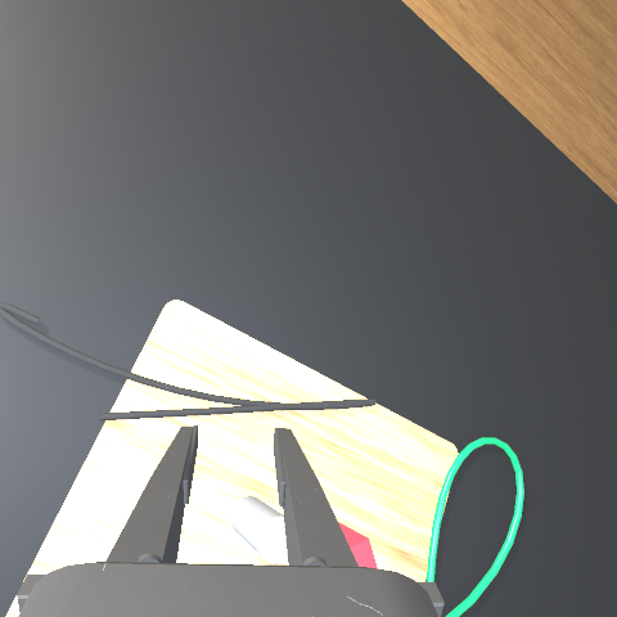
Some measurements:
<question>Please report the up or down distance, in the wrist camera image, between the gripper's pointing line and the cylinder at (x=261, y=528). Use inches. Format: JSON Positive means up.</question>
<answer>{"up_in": -6}</answer>
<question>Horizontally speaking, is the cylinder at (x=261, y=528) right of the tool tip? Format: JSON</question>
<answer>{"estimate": true}</answer>
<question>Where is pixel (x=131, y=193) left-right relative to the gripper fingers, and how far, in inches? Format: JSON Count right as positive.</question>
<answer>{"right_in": -4}</answer>
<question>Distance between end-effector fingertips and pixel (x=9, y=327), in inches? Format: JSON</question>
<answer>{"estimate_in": 9}</answer>
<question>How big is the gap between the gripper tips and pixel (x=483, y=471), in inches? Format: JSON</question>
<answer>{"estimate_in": 16}</answer>
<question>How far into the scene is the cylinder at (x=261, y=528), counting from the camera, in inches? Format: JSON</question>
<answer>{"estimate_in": 12}</answer>
